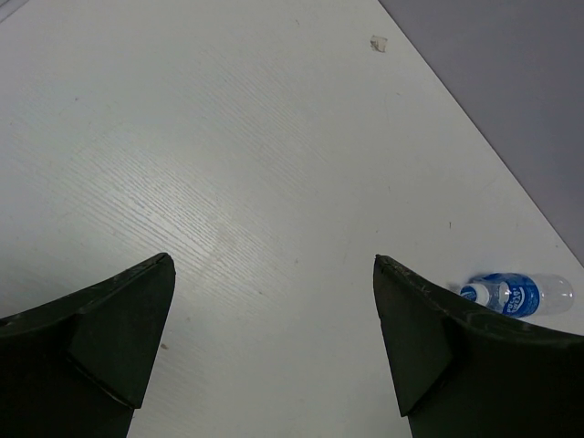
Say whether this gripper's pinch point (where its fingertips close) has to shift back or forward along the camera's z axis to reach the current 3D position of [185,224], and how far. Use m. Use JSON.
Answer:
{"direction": "forward", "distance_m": 0.177}

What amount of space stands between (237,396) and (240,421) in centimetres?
2.4

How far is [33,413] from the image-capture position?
0.070 meters

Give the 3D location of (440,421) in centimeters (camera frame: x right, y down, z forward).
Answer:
(3.7, 4.8, 8.5)

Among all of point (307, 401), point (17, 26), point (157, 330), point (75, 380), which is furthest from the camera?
point (307, 401)

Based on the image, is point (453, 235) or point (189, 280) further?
point (453, 235)

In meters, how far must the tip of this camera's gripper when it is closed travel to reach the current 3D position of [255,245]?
0.211

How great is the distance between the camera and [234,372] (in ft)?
1.113

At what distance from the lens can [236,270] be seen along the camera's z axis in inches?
13.70

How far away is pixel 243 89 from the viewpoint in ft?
1.197

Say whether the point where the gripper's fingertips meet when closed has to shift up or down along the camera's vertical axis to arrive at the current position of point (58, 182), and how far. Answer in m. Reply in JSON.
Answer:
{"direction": "up", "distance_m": 0.049}

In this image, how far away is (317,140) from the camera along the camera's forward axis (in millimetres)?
405

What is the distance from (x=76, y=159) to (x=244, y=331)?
0.212 metres

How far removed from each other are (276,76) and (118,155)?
0.185m

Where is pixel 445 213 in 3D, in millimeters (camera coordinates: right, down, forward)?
(227, -13, 503)

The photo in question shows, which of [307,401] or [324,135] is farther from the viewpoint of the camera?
[324,135]

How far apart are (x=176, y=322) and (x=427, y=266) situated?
33.0 centimetres

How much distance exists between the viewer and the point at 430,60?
1.645 ft

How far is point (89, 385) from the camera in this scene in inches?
3.39

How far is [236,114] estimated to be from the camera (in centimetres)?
35.9

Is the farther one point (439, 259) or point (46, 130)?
point (439, 259)

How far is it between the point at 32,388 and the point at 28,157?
0.875 ft

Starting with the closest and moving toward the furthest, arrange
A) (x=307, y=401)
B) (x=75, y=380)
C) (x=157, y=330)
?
1. (x=75, y=380)
2. (x=157, y=330)
3. (x=307, y=401)

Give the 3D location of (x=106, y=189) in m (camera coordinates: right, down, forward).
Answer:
(-0.149, -0.028, 0.297)

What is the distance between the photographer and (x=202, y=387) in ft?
1.062

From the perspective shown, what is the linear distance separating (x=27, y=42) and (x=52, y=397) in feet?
1.020

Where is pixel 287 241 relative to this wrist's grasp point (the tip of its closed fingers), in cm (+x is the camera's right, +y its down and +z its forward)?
(0.8, 0.3, 22.8)
